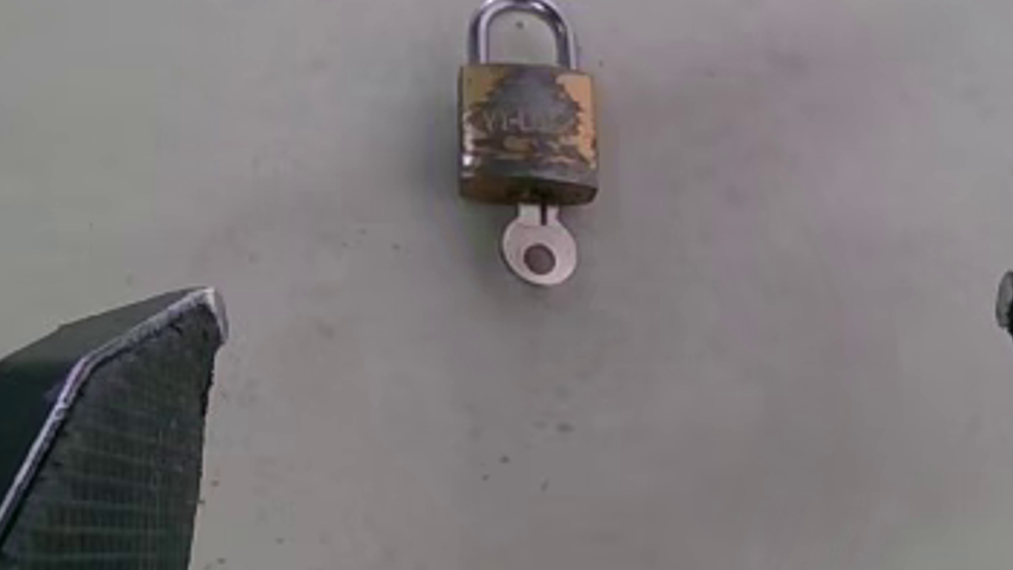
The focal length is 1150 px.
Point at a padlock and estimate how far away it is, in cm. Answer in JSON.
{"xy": [531, 111], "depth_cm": 19.9}
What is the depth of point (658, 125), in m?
0.21
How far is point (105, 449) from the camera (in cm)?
7.5
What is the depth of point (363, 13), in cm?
21.7
